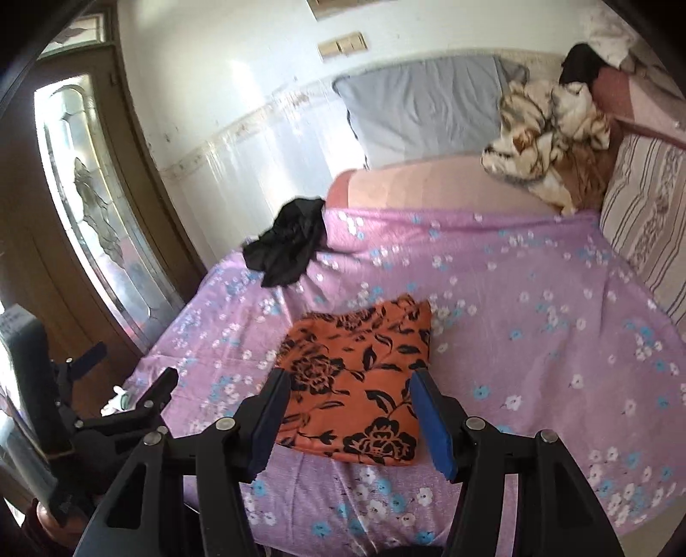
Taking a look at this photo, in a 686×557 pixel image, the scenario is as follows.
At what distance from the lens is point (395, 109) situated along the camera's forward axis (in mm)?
680

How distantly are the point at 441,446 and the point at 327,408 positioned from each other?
0.252m

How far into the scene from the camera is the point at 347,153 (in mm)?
904

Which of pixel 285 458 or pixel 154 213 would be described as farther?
pixel 154 213

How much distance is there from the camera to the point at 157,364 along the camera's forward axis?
0.584 m

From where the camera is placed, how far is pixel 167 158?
102.6 centimetres

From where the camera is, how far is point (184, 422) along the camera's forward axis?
15.62 inches

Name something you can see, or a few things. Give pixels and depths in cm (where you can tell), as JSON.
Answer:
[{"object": "bed", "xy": [536, 274], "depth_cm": 45.1}, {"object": "grey pillow", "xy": [425, 103], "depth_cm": 64.4}, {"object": "striped pillow", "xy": [648, 214]}, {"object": "rumpled cream-and-brown blanket", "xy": [540, 142], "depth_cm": 49.8}, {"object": "crumpled black garment", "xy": [287, 249], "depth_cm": 77.1}]

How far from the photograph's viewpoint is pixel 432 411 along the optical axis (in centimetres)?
9.5

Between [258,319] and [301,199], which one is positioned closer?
[258,319]

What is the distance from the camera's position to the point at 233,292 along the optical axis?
78.9 cm

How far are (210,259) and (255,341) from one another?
1035 mm

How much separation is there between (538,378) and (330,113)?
103.0 cm

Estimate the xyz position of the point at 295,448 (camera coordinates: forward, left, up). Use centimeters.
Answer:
(29.3, 6.6, -18.8)

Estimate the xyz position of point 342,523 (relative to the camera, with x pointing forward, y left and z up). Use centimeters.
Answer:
(22.3, 0.6, -25.7)

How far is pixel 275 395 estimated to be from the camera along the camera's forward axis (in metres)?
0.104

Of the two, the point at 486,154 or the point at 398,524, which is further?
the point at 486,154

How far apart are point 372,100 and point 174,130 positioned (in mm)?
1023
